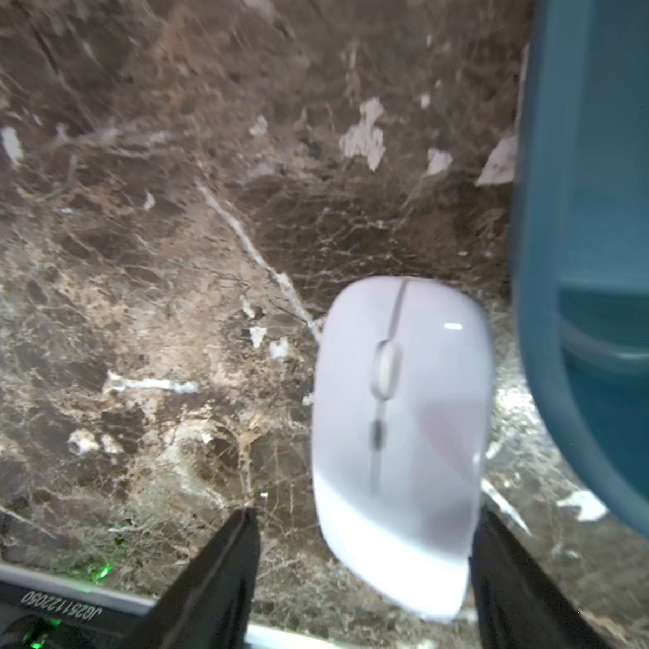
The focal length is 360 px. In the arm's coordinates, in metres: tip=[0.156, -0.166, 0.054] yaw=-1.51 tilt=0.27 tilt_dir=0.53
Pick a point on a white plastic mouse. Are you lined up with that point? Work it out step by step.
White plastic mouse: at (404, 359)
Going straight down, the gripper lands at: (363, 526)
Error right in the image ≈ 0.010 m
Error up in the image ≈ 0.041 m
Image right, in the arm's axes = (cos(yaw), sin(yaw)) = (cos(-1.51), sin(-1.51)) = (0.061, -0.998)
Image up, in the arm's axes = (-sin(yaw), cos(yaw)) = (0.998, 0.061)
Move = error right * image right + error up * image up = 0.010 * (0.061, -0.998) + 0.041 * (0.998, 0.061) = (0.042, -0.007) m
Target = tip + move = (0.156, -0.166) + (0.042, -0.007) = (0.198, -0.173) m
Distance to move = sqrt(0.042^2 + (-0.007)^2) = 0.043 m
Lined up (within 0.02 m)? 0.043 >= 0.02, so no
